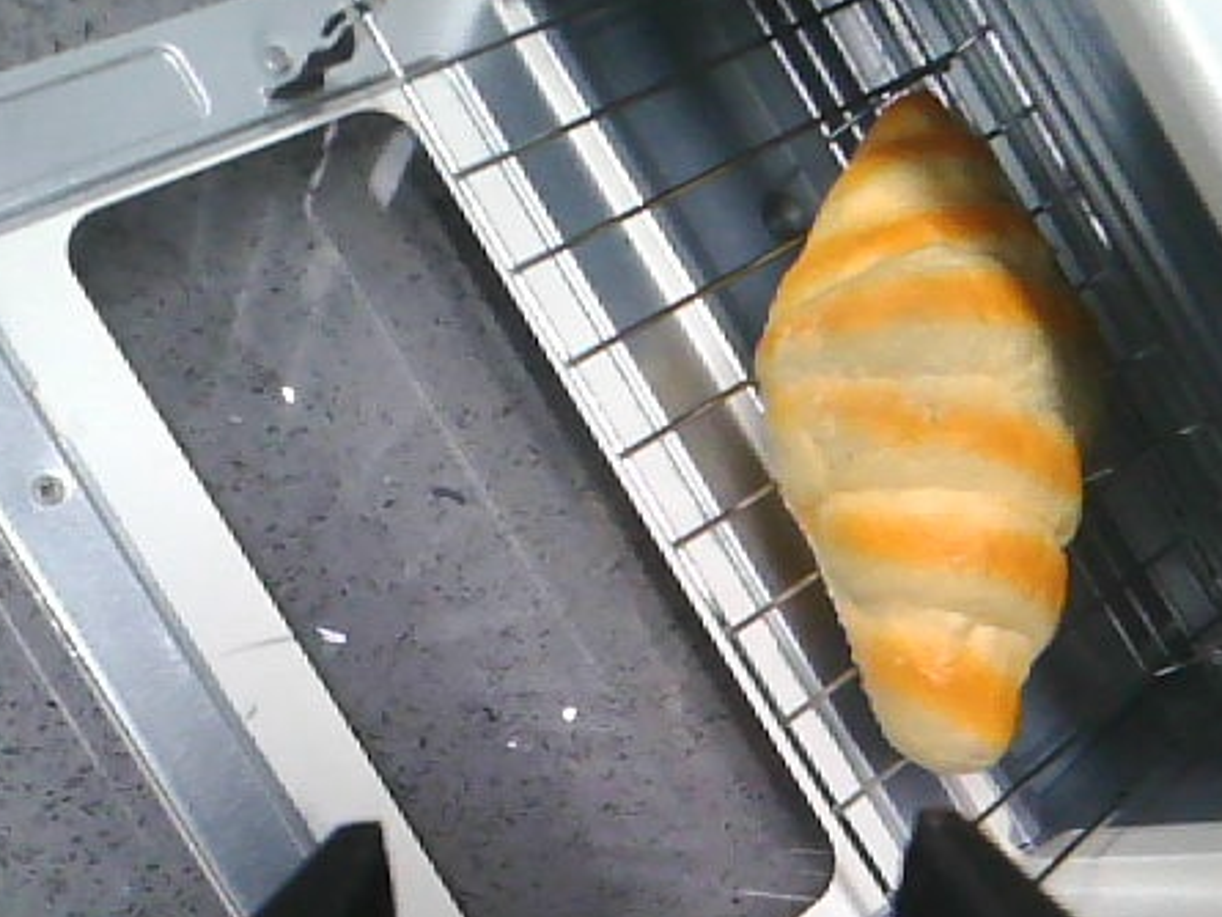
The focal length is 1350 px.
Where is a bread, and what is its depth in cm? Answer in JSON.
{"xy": [924, 358], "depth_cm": 27.7}
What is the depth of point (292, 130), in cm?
31.8
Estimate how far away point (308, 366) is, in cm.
34.3
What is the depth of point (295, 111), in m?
0.318
